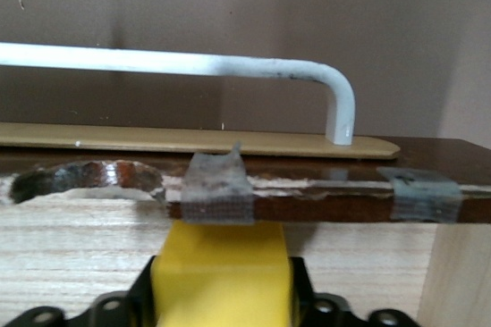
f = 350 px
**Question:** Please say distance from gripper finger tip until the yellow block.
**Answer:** 0.043 meters, roughly.

